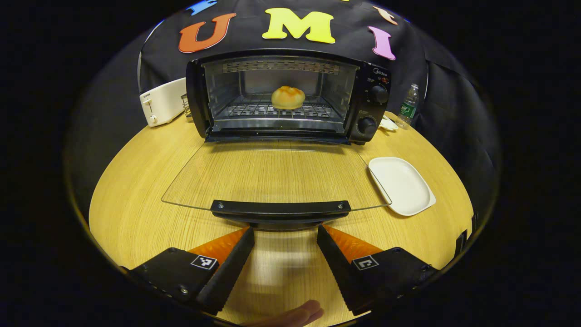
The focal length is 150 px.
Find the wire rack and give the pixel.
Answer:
[254, 111]

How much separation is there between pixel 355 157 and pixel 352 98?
0.402 ft

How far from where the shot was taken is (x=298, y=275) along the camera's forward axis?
4.31 inches

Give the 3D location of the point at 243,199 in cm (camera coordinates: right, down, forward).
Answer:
(-5.9, 4.9, 18.1)

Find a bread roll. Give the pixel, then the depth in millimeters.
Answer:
[287, 97], 240 millimeters

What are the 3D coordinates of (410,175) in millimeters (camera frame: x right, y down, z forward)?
(243, 19, 214)

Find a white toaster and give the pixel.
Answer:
[163,101]

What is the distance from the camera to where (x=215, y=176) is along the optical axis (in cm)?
20.5

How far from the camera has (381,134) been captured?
0.34m

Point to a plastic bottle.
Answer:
(409, 106)

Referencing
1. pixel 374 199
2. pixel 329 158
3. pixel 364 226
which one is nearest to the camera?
pixel 364 226

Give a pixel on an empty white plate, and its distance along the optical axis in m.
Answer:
(401,185), 0.197 m

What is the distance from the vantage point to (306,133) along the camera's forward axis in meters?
0.24

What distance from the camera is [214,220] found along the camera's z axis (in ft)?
0.50

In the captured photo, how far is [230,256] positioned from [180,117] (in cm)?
51.4

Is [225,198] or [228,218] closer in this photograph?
[228,218]

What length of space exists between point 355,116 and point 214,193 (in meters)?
0.26

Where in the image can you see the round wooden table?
(136, 199)

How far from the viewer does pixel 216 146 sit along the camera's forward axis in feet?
0.85

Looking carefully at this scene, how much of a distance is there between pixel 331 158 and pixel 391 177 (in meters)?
0.12

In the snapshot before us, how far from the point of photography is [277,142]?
274 millimetres

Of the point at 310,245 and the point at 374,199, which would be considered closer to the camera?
the point at 310,245

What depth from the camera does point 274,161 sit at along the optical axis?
0.24 metres
